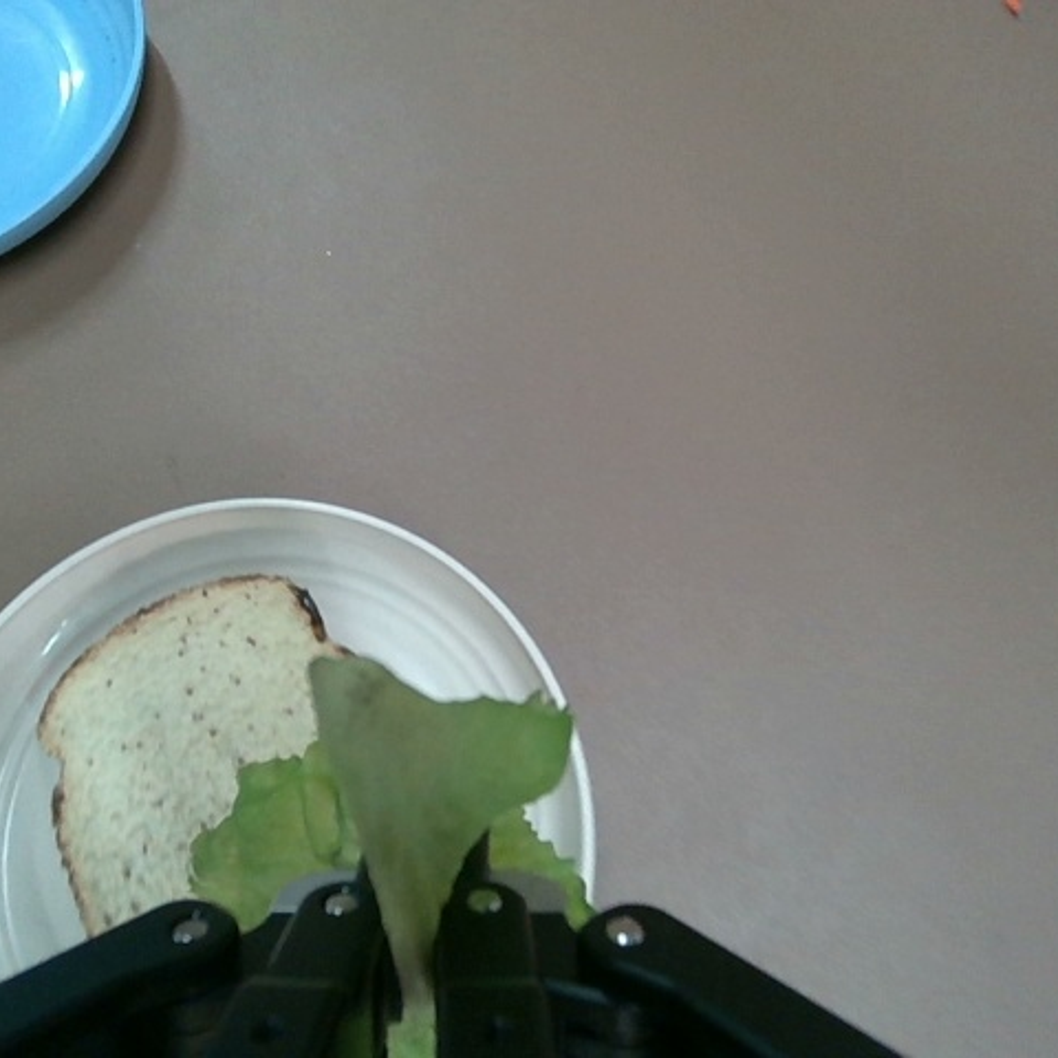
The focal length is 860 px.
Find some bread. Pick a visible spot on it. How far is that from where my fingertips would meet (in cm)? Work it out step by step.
Where the fingertips would meet: pixel (438, 843), depth ≈ 16.4 cm
Bread: pixel (192, 693), depth ≈ 25.6 cm
Ahead = object depth − fingertip depth = 25.6 − 16.4 = 9.2 cm
Right of the fingertips ≈ -8.0 cm
Down from the fingertips ≈ -1.2 cm
Straight-line distance = √(ahead² + right² + down²) = √(9.2² + (-8.0)² + (-1.2)²) = 12.3 cm
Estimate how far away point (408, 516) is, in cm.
29.2
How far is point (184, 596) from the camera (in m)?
0.264
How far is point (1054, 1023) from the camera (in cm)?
25.1
